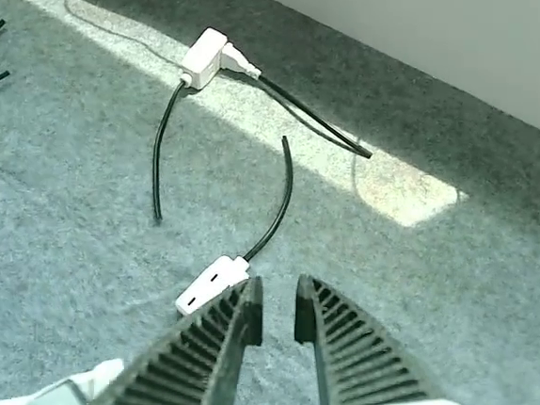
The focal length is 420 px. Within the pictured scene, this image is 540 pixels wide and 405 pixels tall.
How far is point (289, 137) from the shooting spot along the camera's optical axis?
376mm

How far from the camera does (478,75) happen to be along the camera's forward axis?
1.264 ft

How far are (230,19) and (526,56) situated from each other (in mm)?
275

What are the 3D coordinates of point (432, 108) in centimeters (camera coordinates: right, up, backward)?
(15.3, 8.9, -39.5)

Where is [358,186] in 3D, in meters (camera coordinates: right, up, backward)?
(0.076, 0.013, -0.358)

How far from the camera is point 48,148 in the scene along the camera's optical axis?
1.184 feet

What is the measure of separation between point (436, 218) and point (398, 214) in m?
0.032

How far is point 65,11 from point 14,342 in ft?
1.012

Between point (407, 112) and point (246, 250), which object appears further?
point (407, 112)

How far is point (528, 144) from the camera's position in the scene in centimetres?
38.3

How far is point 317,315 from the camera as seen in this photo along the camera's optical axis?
10.7 cm

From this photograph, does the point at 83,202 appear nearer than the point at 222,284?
No

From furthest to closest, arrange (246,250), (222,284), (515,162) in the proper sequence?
(515,162), (246,250), (222,284)

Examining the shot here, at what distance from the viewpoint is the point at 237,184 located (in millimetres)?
354

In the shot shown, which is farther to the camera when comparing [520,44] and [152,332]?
[520,44]

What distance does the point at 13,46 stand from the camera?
0.404 metres

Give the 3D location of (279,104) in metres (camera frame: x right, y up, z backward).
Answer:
(0.009, 0.090, -0.390)

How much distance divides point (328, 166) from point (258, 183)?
6.3 cm

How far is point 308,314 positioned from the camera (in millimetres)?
115

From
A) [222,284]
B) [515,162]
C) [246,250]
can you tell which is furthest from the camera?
[515,162]

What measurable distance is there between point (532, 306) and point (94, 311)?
328 mm

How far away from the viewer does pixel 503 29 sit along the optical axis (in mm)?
339

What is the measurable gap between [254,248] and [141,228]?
0.294 ft
